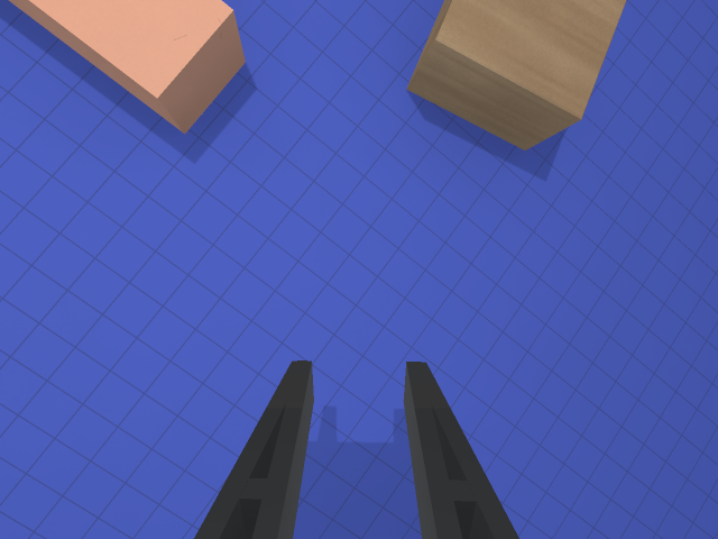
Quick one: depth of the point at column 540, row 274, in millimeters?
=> 150mm
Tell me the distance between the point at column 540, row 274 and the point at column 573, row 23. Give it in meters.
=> 0.085m
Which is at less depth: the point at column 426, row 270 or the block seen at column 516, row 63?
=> The block seen at column 516, row 63
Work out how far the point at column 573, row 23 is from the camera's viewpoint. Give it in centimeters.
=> 11.9cm
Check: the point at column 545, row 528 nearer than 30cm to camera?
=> Yes
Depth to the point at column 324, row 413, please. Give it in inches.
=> 5.3in
